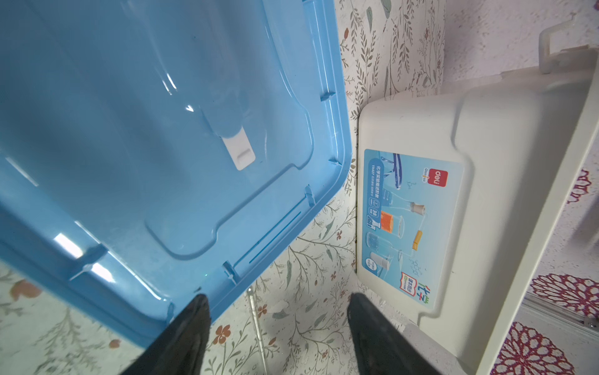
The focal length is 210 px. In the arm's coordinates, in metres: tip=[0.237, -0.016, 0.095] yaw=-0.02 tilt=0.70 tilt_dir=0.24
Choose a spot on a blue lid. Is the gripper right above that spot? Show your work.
Blue lid: at (175, 143)
Going straight down, the gripper lands at: (205, 229)
Error right in the image ≈ -0.012 m
Error up in the image ≈ 0.062 m
Image right, in the arm's axes = (cos(yaw), sin(yaw)) = (cos(-0.02), sin(-0.02)) = (1.000, -0.020)
Image up, in the arm's axes = (-sin(yaw), cos(yaw)) = (0.020, 1.000)
Move = error right · image right + error up · image up = -0.012 · (1.000, -0.020) + 0.062 · (0.020, 1.000) = (-0.011, 0.062) m
New position = tip + move = (0.237, -0.016) + (-0.011, 0.062) = (0.226, 0.046) m
Distance to move = √((-0.011)² + 0.062²) = 0.063 m
Lined up (within 0.02 m)? 0.063 ≥ 0.02, so no
